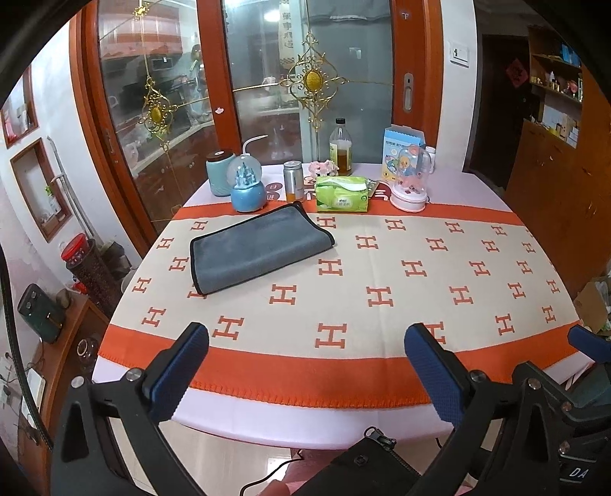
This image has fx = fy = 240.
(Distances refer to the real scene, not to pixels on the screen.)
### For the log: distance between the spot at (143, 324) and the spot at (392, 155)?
Around 32 inches.

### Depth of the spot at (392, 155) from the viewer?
Around 26 inches.

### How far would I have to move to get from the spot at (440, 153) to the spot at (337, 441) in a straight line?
Around 39 inches.

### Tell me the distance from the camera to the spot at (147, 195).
Around 42 inches.

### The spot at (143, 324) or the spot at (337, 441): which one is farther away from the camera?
The spot at (143, 324).

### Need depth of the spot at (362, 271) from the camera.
Around 18 inches.

